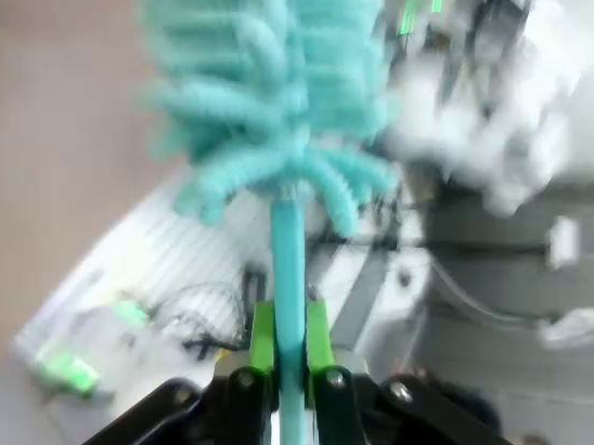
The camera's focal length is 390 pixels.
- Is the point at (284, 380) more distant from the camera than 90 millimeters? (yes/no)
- yes
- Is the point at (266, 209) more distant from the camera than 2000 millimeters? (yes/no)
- no
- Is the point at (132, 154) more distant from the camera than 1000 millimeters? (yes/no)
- no
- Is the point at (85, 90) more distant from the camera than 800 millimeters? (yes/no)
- no
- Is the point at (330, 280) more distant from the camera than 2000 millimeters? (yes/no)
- no
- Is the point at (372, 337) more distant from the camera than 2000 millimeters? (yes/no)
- no
